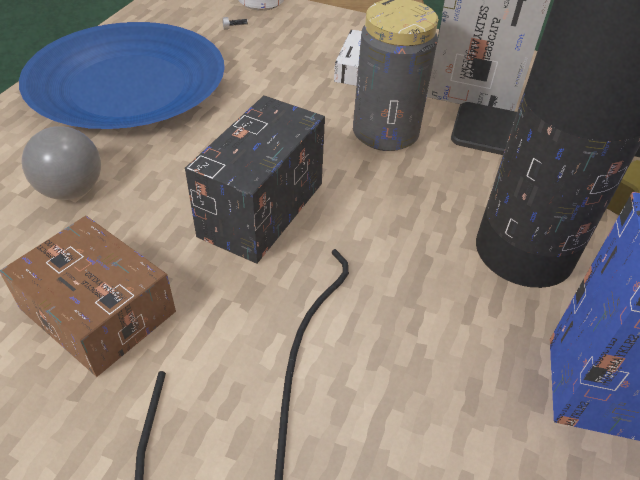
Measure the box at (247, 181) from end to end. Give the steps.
Real size ≈ 14.7 cm
Edge pixels: (201, 239), (306, 110)
Size in the image = √((306 − 201)² + (239 − 110)²) = 166 px
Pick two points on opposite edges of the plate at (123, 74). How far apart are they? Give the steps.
Real size ≈ 22.3 cm
Edge pixels: (19, 86), (223, 64)
Size in the image = √((223 − 19)² + (86 − 64)²) = 205 px
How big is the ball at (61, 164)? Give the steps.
Real size ≈ 6.4 cm
Edge pixels: (61, 126), (61, 199)
Size in the image = 199 − 126 = 73 px
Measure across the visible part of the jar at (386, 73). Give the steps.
Real size ≈ 6.8 cm
Edge pixels: (358, 71), (429, 78)
Size in the image = √((429 − 358)² + (78 − 71)²) = 71 px
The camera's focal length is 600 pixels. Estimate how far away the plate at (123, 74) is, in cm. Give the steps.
Depth = focal length × real size ÷ size in the image = 600 × 22.3 ÷ 205 = 65.3 cm
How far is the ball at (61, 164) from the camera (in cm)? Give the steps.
Depth = focal length × real size ÷ size in the image = 600 × 6.4 ÷ 73 = 52.6 cm
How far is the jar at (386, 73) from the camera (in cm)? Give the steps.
Depth = focal length × real size ÷ size in the image = 600 × 6.8 ÷ 71 = 57.5 cm
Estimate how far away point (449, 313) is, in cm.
48.6
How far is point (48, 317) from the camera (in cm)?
42.1
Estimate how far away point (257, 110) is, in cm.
53.0
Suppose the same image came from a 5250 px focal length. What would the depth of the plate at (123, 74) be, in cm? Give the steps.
Depth = focal length × real size ÷ size in the image = 5250 × 22.3 ÷ 205 = 571.1 cm
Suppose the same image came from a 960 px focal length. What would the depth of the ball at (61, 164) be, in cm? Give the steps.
Depth = focal length × real size ÷ size in the image = 960 × 6.4 ÷ 73 = 84.2 cm
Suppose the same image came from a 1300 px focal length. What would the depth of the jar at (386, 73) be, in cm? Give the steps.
Depth = focal length × real size ÷ size in the image = 1300 × 6.8 ÷ 71 = 124.5 cm
